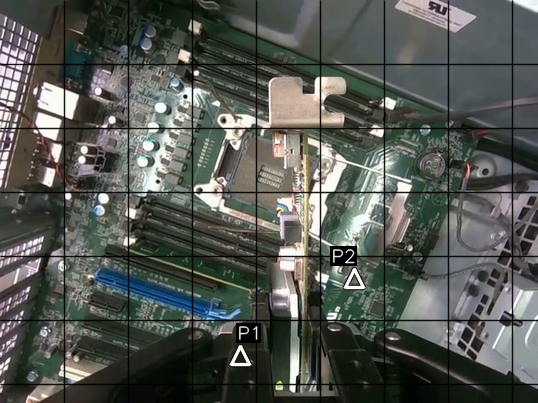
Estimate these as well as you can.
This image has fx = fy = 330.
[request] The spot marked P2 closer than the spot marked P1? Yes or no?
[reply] No.
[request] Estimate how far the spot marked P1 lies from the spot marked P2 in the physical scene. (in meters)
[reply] 0.198 m.
